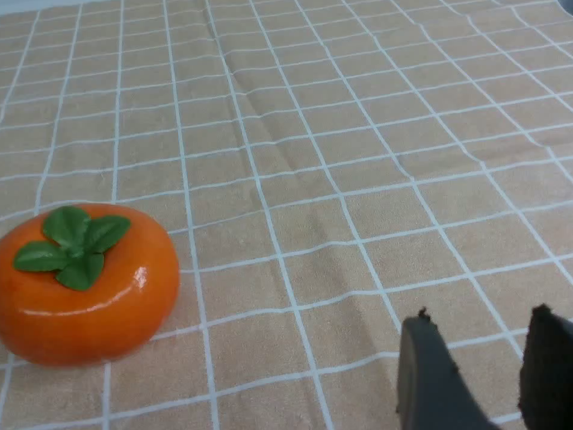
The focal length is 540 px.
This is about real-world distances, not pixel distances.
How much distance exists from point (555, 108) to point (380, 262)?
0.211m

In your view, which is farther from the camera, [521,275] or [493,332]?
[521,275]

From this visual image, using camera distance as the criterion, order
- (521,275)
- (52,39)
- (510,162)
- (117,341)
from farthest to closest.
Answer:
(52,39)
(510,162)
(521,275)
(117,341)

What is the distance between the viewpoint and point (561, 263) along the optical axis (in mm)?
300

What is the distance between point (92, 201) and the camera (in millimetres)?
361

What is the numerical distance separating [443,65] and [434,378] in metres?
0.433

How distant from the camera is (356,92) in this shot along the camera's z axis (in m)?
0.454

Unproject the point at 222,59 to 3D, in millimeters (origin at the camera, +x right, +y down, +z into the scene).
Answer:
(-61, -146, 517)

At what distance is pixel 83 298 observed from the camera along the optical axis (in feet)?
0.752

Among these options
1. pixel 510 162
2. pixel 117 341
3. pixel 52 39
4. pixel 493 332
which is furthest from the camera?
pixel 52 39

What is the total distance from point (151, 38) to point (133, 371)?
0.406 metres

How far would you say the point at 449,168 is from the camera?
36.8 cm

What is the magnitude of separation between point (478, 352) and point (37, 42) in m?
0.532

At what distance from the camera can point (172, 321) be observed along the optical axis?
27.9cm

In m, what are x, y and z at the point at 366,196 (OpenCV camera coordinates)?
(0.051, -0.012, 0.352)

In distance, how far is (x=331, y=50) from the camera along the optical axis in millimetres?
516

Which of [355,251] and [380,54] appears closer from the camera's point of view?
[355,251]

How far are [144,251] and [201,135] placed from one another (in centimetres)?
18.7

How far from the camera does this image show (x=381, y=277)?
29.8cm

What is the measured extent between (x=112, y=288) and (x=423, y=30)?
42.3cm

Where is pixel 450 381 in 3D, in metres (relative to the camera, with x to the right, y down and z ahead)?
(0.026, 0.027, 0.089)

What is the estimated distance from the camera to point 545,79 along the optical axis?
0.449 m

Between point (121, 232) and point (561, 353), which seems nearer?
point (561, 353)
